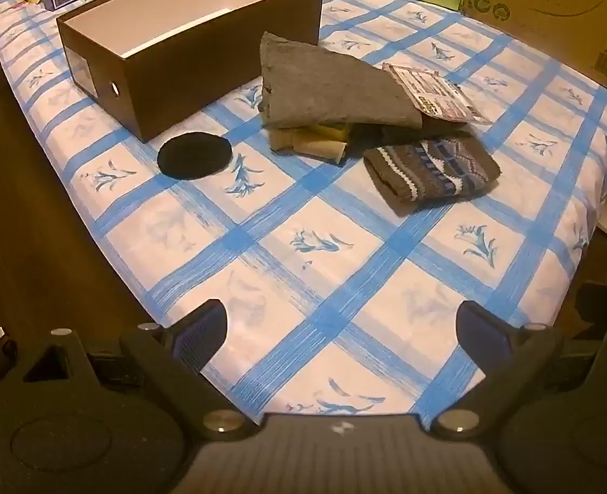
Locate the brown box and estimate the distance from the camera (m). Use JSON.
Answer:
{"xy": [182, 43], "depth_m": 0.412}

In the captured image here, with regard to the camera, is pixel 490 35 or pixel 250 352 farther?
pixel 490 35

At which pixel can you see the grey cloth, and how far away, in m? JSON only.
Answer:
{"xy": [322, 86], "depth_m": 0.434}

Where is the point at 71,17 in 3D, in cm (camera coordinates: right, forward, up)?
(-37.0, 46.7, 33.6)

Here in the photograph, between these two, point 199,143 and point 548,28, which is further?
point 548,28

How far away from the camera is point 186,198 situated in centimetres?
41.7

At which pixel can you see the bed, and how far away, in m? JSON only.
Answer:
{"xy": [300, 275], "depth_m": 0.371}

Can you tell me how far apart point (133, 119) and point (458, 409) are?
48.1 centimetres

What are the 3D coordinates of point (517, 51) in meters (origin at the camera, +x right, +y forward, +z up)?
(0.428, 0.653, 0.389)

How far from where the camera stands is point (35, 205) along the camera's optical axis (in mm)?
1087

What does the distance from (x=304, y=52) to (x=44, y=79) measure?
48.1 cm

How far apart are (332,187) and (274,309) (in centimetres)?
15.6

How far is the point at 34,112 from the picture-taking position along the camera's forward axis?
52.1 cm

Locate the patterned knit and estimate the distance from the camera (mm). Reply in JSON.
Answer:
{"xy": [432, 175], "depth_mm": 417}

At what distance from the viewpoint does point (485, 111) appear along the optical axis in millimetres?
526

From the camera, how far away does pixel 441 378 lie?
313 millimetres

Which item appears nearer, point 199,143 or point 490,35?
point 199,143

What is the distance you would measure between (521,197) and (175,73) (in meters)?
0.446

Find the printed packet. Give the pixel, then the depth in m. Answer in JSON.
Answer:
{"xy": [432, 91], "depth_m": 0.474}

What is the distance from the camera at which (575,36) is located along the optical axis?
58.7cm

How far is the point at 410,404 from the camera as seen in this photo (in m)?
0.302

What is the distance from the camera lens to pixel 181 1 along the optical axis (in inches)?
23.94
